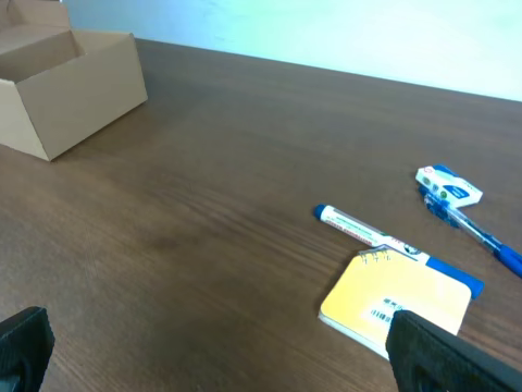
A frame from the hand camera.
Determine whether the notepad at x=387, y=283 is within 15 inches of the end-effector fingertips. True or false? True
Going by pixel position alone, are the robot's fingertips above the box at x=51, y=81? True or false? False
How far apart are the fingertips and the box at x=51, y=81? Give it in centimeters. ~40.9 centimeters
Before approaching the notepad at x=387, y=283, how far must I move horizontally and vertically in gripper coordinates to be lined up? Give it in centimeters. Right 12.2 centimeters, then down 9.5 centimeters
